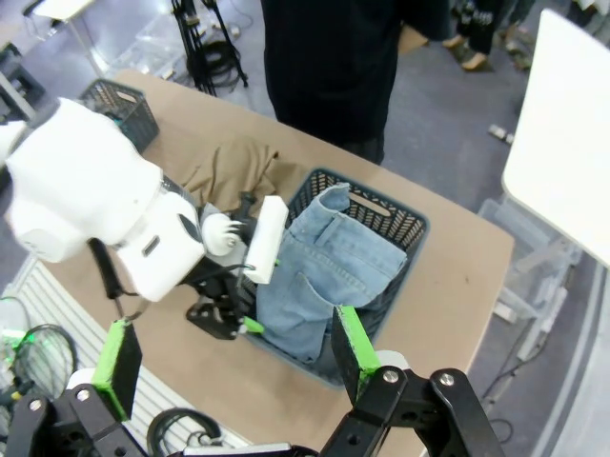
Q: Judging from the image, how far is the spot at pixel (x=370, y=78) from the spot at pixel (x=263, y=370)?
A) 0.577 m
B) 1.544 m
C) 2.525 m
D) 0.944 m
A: A) 0.577 m
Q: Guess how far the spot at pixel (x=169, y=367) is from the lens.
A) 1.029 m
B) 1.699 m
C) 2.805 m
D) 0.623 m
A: D) 0.623 m
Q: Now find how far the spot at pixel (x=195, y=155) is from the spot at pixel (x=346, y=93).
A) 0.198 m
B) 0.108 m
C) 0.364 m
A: C) 0.364 m
